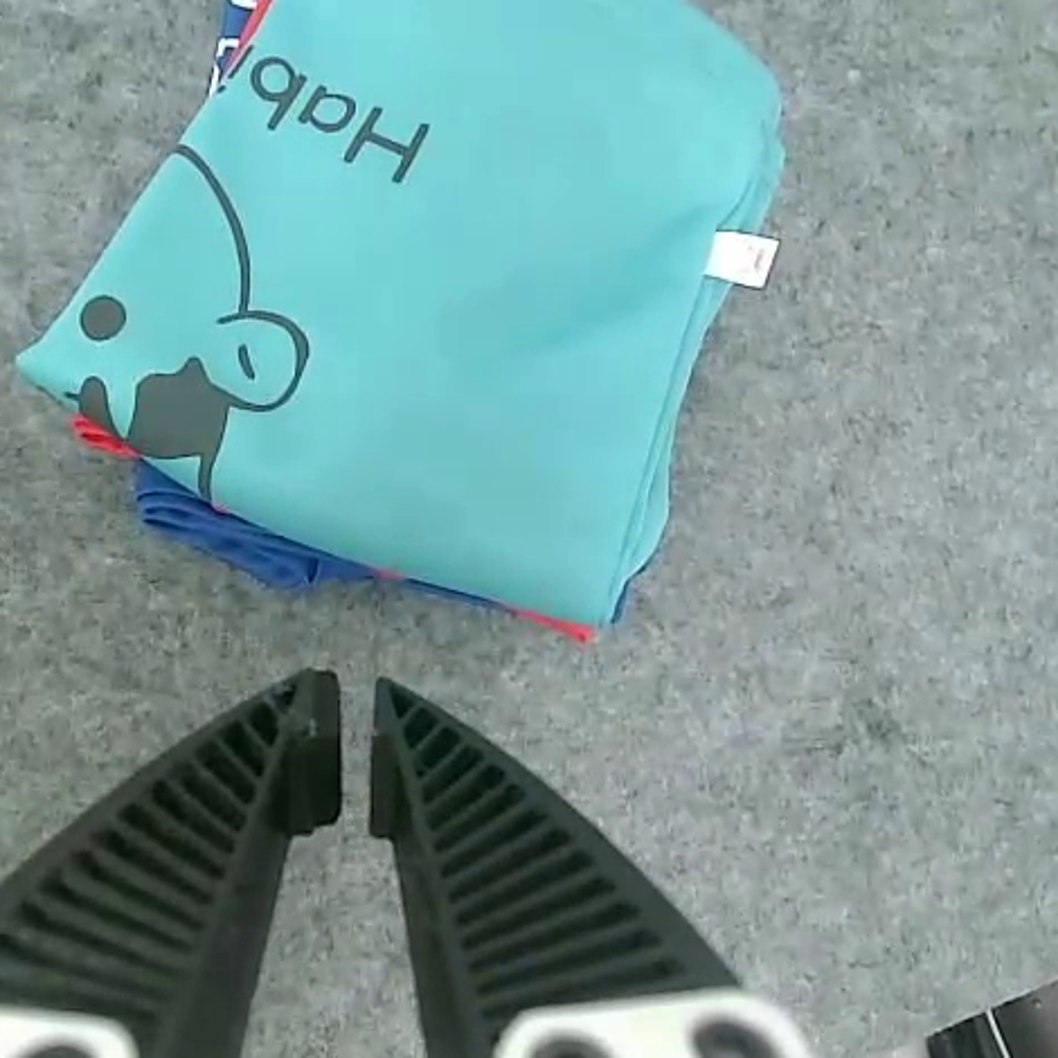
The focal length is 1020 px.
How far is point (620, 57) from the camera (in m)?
0.252
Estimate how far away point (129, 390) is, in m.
0.224
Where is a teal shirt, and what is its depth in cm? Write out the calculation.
Pixel: (437, 293)
Edges: (160, 164), (689, 377)
Size in pixels = √((689 − 160)² + (377 − 164)²) = 570 px
Actual size ≈ 13.4 cm
Distance from the camera = focal length × actual size / size in pixels = 1020 × 13.4 / 570 = 24.0 cm
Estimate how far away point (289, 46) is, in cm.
25.6
